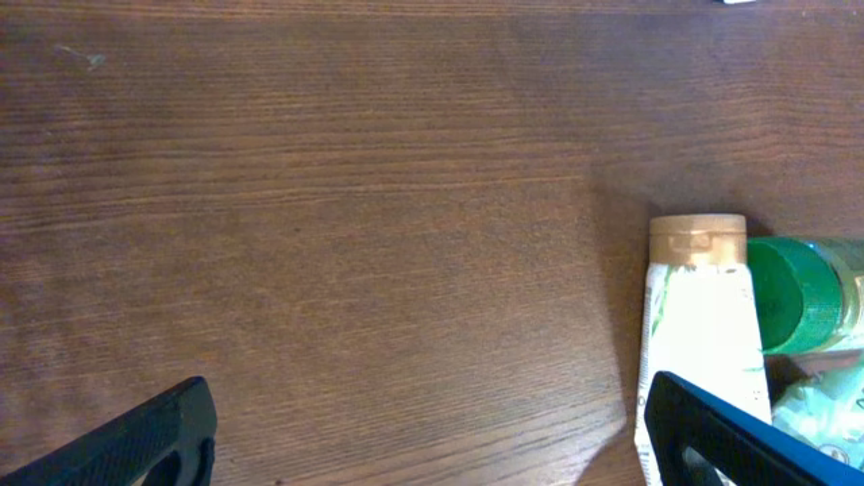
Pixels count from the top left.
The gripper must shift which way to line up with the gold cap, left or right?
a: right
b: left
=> a
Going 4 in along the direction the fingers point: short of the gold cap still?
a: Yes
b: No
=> a
